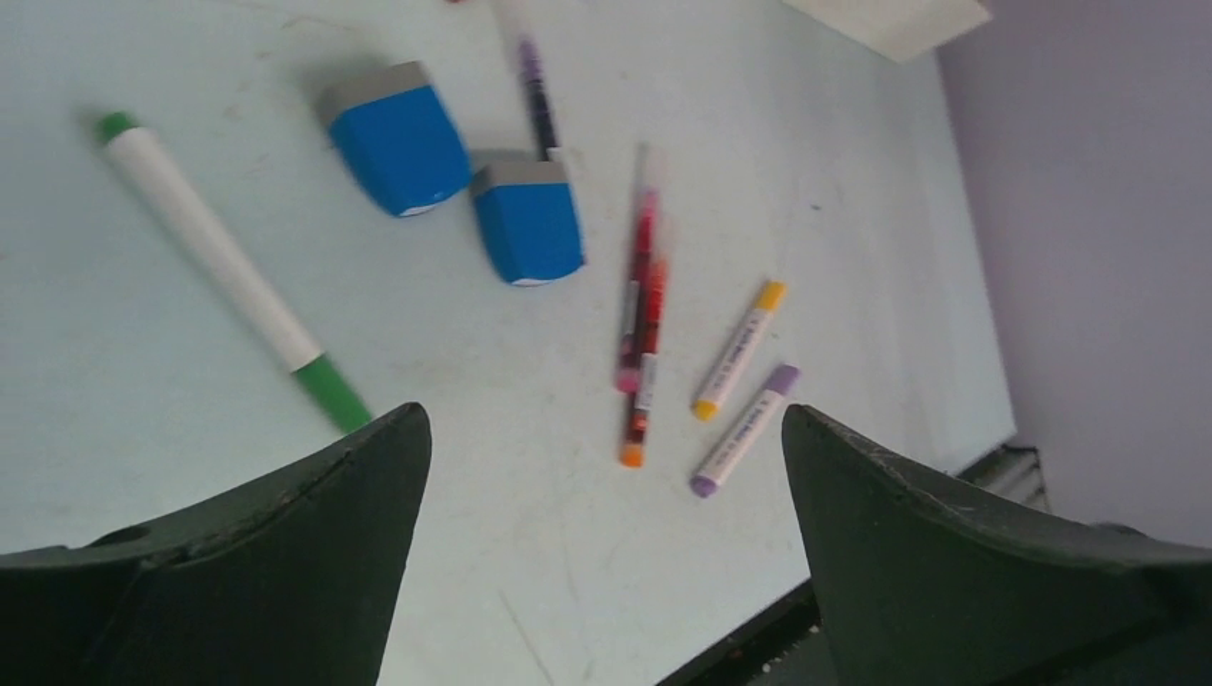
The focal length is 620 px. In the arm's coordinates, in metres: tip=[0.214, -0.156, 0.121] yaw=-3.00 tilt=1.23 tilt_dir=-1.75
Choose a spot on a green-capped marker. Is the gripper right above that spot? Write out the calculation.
Green-capped marker: at (136, 150)
Where the gripper would land: (405, 444)
Gap right in the picture ≈ -0.096 m
Gap up in the picture ≈ 0.084 m
Picture right, in the arm's axes = (cos(yaw), sin(yaw)) = (cos(-3.00), sin(-3.00)) = (-0.990, -0.141)
Picture up, in the arm's axes = (-sin(yaw), cos(yaw)) = (0.141, -0.990)
Move = gap right × picture right + gap up × picture up = -0.096 × (-0.990, -0.141) + 0.084 × (0.141, -0.990) = (0.107, -0.070) m
Target = tip + move = (0.214, -0.156) + (0.107, -0.070) = (0.321, -0.226) m
Distance to move = √(0.107² + (-0.070)²) = 0.128 m
Lined up (within 0.02 m)? 0.128 ≥ 0.02, so no
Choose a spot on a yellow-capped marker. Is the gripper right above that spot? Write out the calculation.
Yellow-capped marker: at (738, 353)
Where the gripper would land: (405, 444)
Gap right in the picture ≈ 0.199 m
Gap up in the picture ≈ 0.061 m
Picture right, in the arm's axes = (cos(yaw), sin(yaw)) = (cos(-3.00), sin(-3.00)) = (-0.990, -0.141)
Picture up, in the arm's axes = (-sin(yaw), cos(yaw)) = (0.141, -0.990)
Move = gap right × picture right + gap up × picture up = 0.199 × (-0.990, -0.141) + 0.061 × (0.141, -0.990) = (-0.188, -0.088) m
Target = tip + move = (0.214, -0.156) + (-0.188, -0.088) = (0.026, -0.244) m
Distance to move = √((-0.188)² + (-0.088)²) = 0.208 m
Lined up (within 0.02 m)? 0.208 ≥ 0.02, so no
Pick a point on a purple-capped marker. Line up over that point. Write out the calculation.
Purple-capped marker: at (746, 429)
Where the gripper would land: (405, 444)
Gap right in the picture ≈ 0.203 m
Gap up in the picture ≈ 0.015 m
Picture right, in the arm's axes = (cos(yaw), sin(yaw)) = (cos(-3.00), sin(-3.00)) = (-0.990, -0.141)
Picture up, in the arm's axes = (-sin(yaw), cos(yaw)) = (0.141, -0.990)
Move = gap right × picture right + gap up × picture up = 0.203 × (-0.990, -0.141) + 0.015 × (0.141, -0.990) = (-0.199, -0.043) m
Target = tip + move = (0.214, -0.156) + (-0.199, -0.043) = (0.015, -0.199) m
Distance to move = √((-0.199)² + (-0.043)²) = 0.204 m
Already lined up (within 0.02 m)? 0.204 ≥ 0.02, so no
